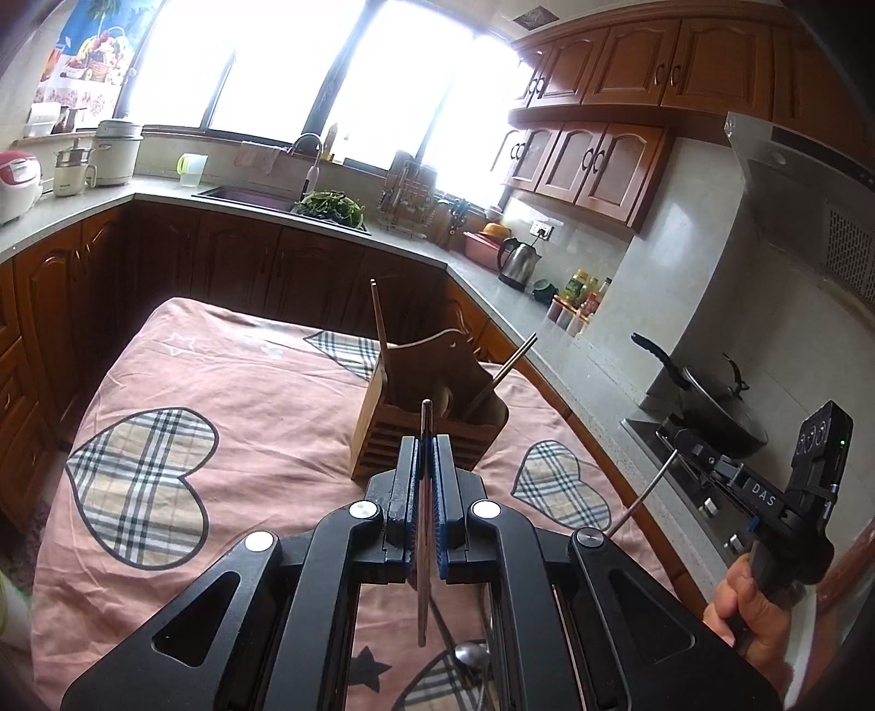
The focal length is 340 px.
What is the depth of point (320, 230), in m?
1.203
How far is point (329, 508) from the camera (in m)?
0.320
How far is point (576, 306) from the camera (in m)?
1.318
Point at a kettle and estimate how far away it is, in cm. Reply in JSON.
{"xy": [520, 257], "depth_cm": 152.2}
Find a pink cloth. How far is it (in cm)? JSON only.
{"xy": [280, 403], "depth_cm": 41.8}
